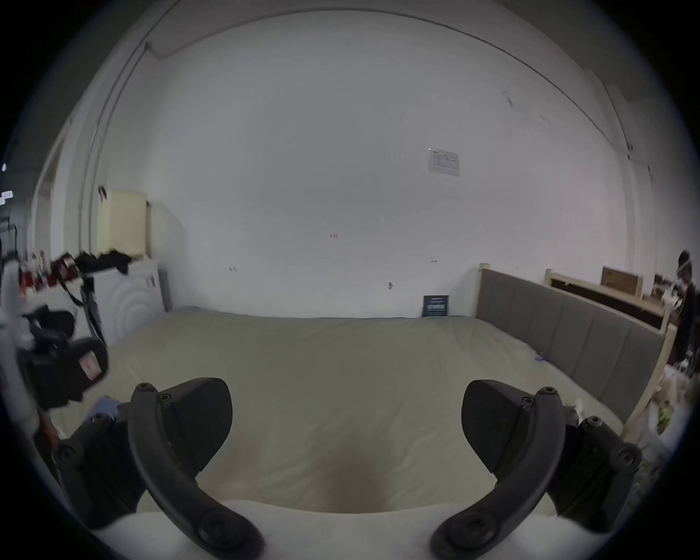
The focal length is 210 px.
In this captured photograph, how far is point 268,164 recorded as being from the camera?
3.462ft

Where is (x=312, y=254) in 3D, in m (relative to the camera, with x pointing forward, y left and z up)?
(1.168, 0.213, 0.148)

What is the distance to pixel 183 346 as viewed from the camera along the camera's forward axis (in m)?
0.678

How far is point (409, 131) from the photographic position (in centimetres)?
103.6

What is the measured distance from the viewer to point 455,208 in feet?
3.734

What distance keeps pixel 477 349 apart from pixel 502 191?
1.116m

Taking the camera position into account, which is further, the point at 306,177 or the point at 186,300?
the point at 186,300

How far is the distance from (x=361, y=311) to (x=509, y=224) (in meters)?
1.211

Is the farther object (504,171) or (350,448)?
(504,171)

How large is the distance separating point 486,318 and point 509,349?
0.368 meters

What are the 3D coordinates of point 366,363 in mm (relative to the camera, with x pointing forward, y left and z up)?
(722, -62, -304)

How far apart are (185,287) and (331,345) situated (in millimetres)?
1163

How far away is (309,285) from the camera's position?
47.20 inches

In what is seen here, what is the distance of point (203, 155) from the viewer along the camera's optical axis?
1005 millimetres

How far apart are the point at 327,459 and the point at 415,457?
19.3cm

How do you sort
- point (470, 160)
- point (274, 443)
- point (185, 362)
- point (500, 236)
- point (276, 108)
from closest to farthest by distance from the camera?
point (274, 443) < point (185, 362) < point (276, 108) < point (470, 160) < point (500, 236)

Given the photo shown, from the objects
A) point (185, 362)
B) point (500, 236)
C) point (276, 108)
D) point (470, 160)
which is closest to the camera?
point (185, 362)

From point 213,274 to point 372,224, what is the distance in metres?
1.060

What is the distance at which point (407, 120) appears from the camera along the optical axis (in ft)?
3.344

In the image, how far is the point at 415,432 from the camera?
1.330ft

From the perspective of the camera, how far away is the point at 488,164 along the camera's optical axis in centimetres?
107.1

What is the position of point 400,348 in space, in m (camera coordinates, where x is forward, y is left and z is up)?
(0.823, -0.212, -0.284)

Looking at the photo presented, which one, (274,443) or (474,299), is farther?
(474,299)
